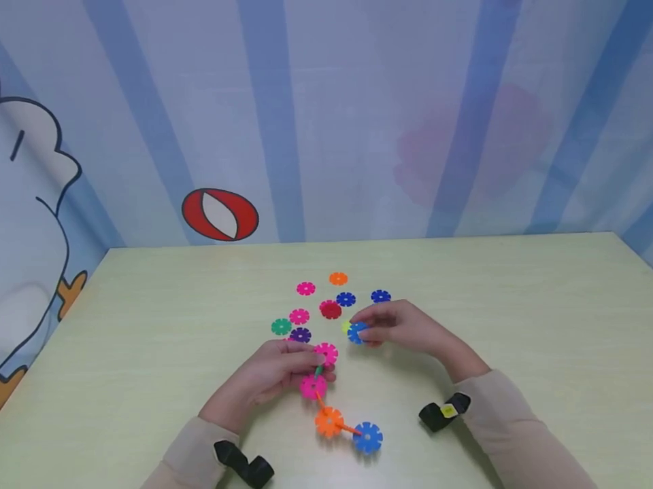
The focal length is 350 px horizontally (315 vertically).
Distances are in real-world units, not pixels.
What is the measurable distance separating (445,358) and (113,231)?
63.2 centimetres

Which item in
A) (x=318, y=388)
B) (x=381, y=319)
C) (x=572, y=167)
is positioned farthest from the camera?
(x=572, y=167)

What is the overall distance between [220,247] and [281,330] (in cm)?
24.6

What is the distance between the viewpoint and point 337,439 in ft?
1.394

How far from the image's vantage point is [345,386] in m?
0.476

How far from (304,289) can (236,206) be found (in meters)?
0.208

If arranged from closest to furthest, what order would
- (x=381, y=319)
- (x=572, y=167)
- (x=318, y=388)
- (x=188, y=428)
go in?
(x=188, y=428) → (x=318, y=388) → (x=381, y=319) → (x=572, y=167)

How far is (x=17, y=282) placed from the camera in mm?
468

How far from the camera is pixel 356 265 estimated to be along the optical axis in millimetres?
659

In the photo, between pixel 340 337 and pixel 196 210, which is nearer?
pixel 340 337

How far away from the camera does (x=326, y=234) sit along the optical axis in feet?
2.279

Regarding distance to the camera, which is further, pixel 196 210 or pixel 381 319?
pixel 196 210

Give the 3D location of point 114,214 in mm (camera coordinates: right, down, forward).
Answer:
(-398, -62, 636)

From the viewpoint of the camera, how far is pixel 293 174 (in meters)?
0.589

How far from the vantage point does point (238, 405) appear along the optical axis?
391 mm

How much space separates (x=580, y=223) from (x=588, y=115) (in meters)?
0.243

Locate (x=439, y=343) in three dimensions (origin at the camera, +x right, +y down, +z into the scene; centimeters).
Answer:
(13.1, 12.8, 42.3)

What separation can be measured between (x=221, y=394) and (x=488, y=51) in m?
0.566

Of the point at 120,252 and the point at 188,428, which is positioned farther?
the point at 120,252

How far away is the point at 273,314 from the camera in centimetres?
56.6

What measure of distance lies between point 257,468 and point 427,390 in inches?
9.34

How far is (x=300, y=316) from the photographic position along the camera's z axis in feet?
1.853

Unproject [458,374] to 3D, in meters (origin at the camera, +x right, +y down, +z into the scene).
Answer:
(0.148, 0.162, 0.407)
